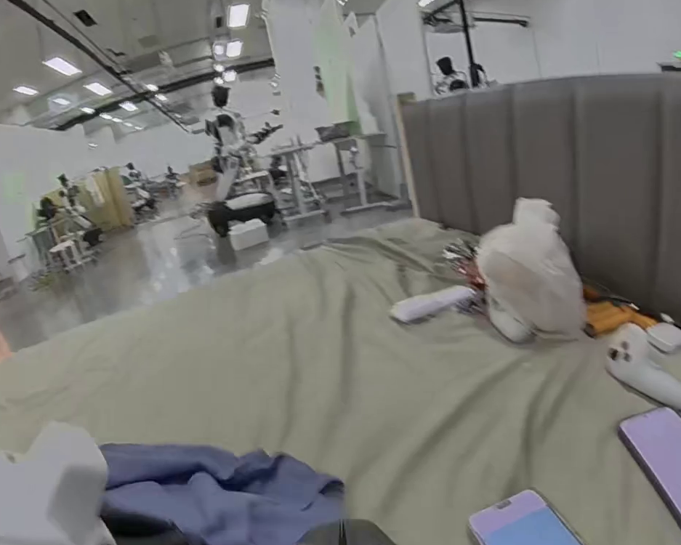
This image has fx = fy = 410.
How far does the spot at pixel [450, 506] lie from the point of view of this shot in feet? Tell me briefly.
Roughly 1ft from the viewpoint.
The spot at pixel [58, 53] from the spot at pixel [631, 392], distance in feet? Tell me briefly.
Looks like 27ft.
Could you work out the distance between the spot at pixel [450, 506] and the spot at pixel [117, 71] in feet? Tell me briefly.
Approximately 27ft.
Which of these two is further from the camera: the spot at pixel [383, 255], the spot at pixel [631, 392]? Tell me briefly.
I'd go with the spot at pixel [383, 255].
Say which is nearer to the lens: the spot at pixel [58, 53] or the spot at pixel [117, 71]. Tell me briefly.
The spot at pixel [58, 53], by the look of it.
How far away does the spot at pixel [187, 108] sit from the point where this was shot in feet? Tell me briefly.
Somewhere near 22ft.
